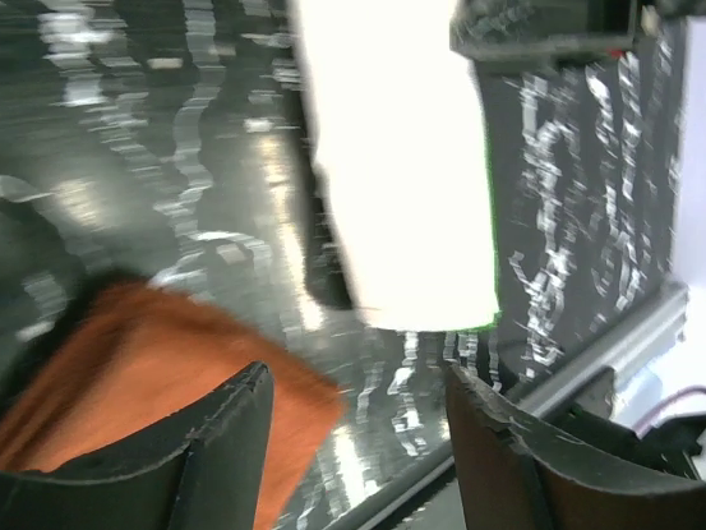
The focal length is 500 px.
Relative to the end effector, the cloth at (393, 105) falls on the right.
From the viewpoint of this photo, the cloth at (393, 105) is twenty-five centimetres away.
